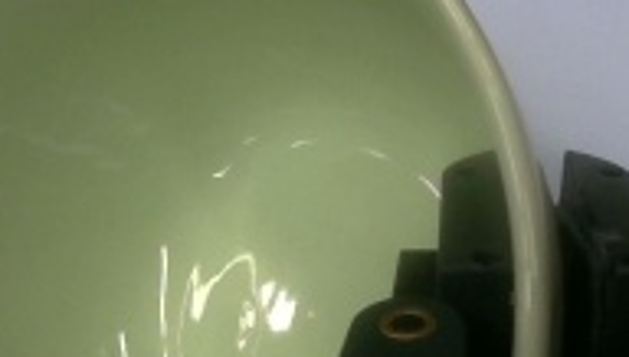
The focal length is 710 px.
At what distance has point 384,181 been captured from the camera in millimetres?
172

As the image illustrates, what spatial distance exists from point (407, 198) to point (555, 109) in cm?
11.6

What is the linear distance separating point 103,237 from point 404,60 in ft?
0.295

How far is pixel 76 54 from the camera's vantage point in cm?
17.8

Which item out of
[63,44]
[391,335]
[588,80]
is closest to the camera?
[391,335]

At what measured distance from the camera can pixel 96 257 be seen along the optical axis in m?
0.191

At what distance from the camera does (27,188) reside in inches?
7.33

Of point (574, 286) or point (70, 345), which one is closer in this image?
point (574, 286)

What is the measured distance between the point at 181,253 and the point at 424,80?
3.15 inches

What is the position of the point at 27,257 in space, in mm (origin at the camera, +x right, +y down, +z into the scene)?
(-67, 19, 188)

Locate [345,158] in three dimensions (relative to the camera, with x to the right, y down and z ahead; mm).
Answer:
(8, -5, 177)

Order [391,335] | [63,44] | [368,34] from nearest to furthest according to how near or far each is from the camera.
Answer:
[391,335] → [368,34] → [63,44]

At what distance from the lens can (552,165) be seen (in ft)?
0.810

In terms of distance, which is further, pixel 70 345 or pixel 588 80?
pixel 588 80

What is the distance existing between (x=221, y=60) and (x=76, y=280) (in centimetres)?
6.5

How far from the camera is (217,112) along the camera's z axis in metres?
0.186

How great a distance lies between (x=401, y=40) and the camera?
0.476 feet

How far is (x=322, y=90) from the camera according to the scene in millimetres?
174

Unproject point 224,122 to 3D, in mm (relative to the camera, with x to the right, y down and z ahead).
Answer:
(-21, -14, 187)

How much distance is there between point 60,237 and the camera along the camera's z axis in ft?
0.621

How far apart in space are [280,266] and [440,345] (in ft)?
0.386

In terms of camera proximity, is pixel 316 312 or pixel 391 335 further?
pixel 316 312
